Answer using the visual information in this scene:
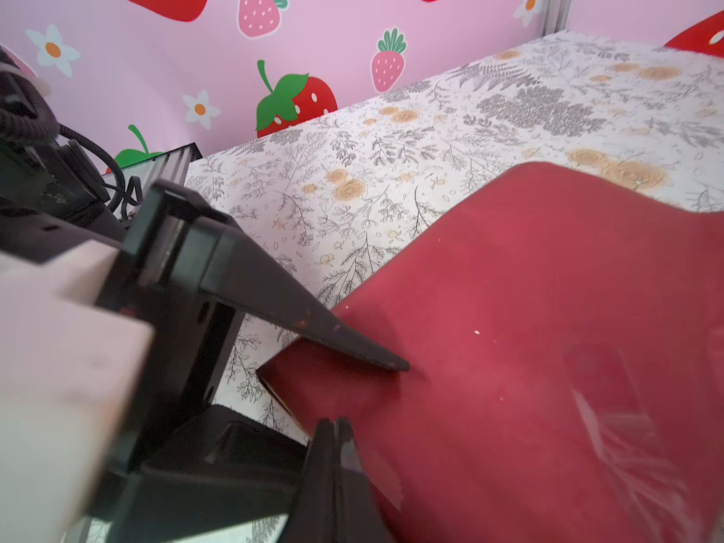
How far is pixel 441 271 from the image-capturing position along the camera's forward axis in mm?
155

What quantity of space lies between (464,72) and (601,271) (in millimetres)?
514

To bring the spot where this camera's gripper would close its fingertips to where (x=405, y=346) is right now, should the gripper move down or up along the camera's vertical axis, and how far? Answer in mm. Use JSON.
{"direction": "up", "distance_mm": 19}

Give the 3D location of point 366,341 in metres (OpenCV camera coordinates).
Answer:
(0.001, 0.023, 0.111)

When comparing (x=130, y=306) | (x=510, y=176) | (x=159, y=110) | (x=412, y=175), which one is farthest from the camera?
(x=159, y=110)

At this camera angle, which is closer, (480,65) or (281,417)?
(281,417)

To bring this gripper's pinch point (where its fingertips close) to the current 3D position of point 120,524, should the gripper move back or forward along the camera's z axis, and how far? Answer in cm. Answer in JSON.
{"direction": "back", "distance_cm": 1.8}

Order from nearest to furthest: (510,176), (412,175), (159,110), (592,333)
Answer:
1. (592,333)
2. (510,176)
3. (412,175)
4. (159,110)

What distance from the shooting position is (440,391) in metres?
0.118

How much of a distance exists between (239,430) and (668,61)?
618mm

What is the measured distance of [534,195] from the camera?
17.7cm

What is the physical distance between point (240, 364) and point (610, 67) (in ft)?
1.916

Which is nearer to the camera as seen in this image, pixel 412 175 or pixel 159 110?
pixel 412 175

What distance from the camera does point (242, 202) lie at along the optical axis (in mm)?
388

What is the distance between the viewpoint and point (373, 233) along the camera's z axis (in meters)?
0.304

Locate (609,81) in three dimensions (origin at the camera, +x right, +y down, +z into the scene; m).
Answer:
(0.314, -0.228, 0.416)

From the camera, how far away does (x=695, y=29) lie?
1.466 feet

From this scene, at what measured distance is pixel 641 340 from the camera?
0.118 m

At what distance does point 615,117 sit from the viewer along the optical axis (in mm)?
361

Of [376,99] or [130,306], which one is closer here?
[130,306]

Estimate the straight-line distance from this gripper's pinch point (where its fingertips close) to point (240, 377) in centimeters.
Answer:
15.5

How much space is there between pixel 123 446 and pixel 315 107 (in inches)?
24.10

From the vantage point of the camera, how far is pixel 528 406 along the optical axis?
0.110 metres

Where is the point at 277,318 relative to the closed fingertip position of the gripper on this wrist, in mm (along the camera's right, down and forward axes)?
(-17, -34, 0)

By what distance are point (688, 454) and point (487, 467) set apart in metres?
0.054

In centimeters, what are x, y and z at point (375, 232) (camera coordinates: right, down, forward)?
(1.2, -3.7, 30.5)

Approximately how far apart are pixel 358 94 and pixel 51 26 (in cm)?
48.8
